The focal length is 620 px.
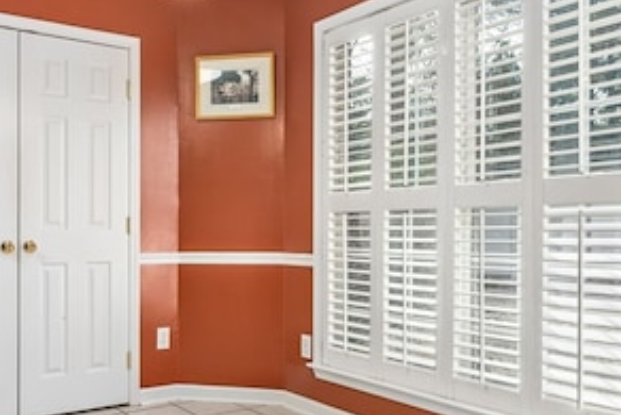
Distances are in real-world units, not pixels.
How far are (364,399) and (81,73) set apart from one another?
243 centimetres

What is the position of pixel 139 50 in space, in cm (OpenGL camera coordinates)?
(-107, 96, -379)

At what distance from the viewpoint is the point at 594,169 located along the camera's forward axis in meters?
2.38

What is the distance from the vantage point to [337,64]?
353cm

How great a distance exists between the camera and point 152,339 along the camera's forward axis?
3.76 meters

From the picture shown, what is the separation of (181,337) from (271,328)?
576mm

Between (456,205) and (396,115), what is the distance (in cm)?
59

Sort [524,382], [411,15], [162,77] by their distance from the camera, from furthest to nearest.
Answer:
[162,77] → [411,15] → [524,382]

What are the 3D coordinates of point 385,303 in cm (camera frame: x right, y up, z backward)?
(36, -48, -315)

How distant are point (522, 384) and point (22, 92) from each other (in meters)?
2.87

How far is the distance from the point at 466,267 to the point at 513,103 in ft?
2.32

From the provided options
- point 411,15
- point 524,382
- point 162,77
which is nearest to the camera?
point 524,382

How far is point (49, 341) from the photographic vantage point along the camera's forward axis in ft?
11.0

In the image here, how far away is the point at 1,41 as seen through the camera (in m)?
3.27

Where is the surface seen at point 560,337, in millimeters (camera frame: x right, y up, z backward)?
(911, -487, -2422)

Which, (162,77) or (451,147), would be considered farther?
(162,77)

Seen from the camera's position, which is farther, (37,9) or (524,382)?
(37,9)

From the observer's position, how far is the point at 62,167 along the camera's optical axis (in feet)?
11.3

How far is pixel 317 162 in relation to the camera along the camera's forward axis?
11.7ft

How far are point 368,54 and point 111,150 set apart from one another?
5.18 feet

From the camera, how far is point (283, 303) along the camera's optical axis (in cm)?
382

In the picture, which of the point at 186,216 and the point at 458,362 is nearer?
the point at 458,362

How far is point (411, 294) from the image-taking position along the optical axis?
303 centimetres
